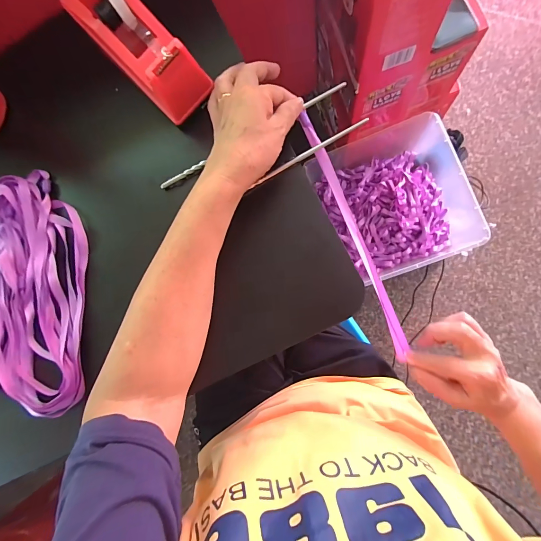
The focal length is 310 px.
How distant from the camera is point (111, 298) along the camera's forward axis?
379mm

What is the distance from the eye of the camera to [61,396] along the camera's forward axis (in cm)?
33.5

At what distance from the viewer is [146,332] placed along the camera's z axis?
0.262 meters

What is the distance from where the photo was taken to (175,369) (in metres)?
0.286

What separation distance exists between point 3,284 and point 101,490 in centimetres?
29.4

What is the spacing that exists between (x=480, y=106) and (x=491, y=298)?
654 millimetres

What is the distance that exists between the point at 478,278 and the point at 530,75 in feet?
2.327

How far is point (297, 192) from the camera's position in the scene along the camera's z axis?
0.336 m

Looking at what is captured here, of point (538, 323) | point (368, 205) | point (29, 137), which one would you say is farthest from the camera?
point (538, 323)

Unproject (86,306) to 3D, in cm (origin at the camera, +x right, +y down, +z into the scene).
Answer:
(-21.3, 4.2, 35.6)

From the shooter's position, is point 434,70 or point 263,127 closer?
point 263,127

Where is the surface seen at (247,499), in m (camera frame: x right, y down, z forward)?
(-0.019, 0.188, 0.245)

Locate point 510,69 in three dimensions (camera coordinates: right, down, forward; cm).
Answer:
(81.7, -68.3, 107.3)

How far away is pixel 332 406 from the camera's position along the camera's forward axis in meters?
0.412

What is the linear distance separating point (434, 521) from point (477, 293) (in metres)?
0.974

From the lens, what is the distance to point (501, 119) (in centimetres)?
105.9

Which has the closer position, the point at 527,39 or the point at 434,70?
the point at 434,70

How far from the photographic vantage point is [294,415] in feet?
1.180

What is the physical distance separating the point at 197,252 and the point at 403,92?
0.514m

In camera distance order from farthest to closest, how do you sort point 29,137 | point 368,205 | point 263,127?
1. point 368,205
2. point 29,137
3. point 263,127

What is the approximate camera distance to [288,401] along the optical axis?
16.79 inches

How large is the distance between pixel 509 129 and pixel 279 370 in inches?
45.02

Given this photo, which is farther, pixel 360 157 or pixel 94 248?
pixel 360 157
